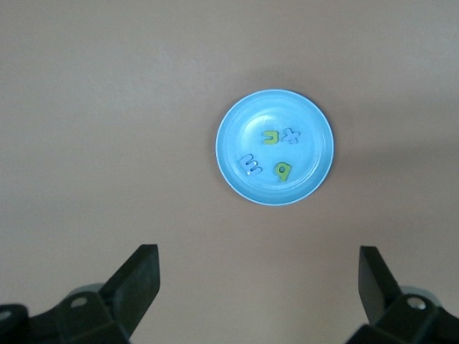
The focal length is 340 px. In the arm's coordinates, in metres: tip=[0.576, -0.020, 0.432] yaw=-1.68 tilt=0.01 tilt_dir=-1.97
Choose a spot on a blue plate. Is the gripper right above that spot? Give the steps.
Blue plate: pixel (274, 146)
Going straight down, the gripper lands at: (271, 150)
Error right in the picture: about 0.004 m
Error up in the picture: about 0.006 m
Picture right, in the arm's axes = (cos(yaw), sin(yaw)) = (cos(-1.68), sin(-1.68)) = (-0.109, -0.994)
Picture up, in the arm's axes = (-sin(yaw), cos(yaw)) = (0.994, -0.109)
Move = error right * picture right + error up * picture up = 0.004 * (-0.109, -0.994) + 0.006 * (0.994, -0.109) = (0.006, -0.005) m
New position = tip + move = (0.576, -0.020) + (0.006, -0.005) = (0.582, -0.025) m
Distance to move = sqrt(0.006^2 + (-0.005)^2) = 0.008 m
Lined up (within 0.02 m)? 0.008 < 0.02, so yes
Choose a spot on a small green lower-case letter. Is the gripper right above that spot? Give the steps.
Small green lower-case letter: pixel (282, 168)
Going straight down, the gripper lands at: (271, 150)
Error right in the picture: about 0.018 m
Error up in the picture: about -0.033 m
Picture right, in the arm's axes = (cos(yaw), sin(yaw)) = (cos(-1.68), sin(-1.68)) = (-0.109, -0.994)
Picture up, in the arm's axes = (-sin(yaw), cos(yaw)) = (0.994, -0.109)
Move = error right * picture right + error up * picture up = 0.018 * (-0.109, -0.994) + (-0.033) * (0.994, -0.109) = (-0.035, -0.014) m
New position = tip + move = (0.576, -0.020) + (-0.035, -0.014) = (0.541, -0.034) m
Distance to move = sqrt((-0.035)^2 + (-0.014)^2) = 0.038 m
Lined up (within 0.02 m)? 0.038 >= 0.02, so no
